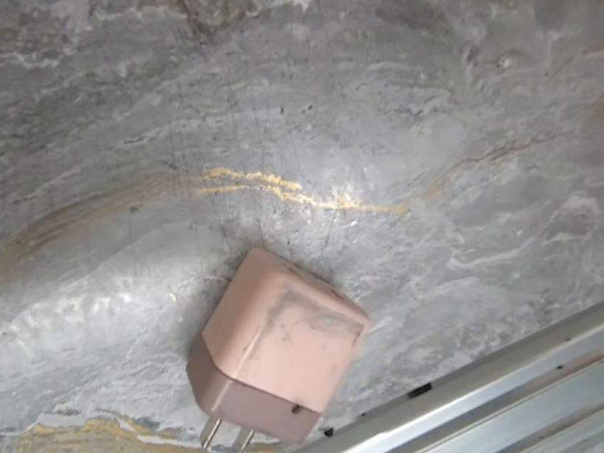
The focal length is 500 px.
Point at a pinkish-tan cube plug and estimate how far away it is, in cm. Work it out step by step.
Pixel: (277, 344)
Edges: (234, 423), (314, 277)
Apparent size = √((314 − 234)² + (423 − 277)²) = 166 px
Physical size ≈ 4.7 cm
Depth = focal length × physical size ÷ apparent size = 500 × 4.7 ÷ 166 = 14.2 cm
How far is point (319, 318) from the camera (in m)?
0.15
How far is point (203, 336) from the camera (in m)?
0.16
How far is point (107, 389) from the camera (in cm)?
16.2
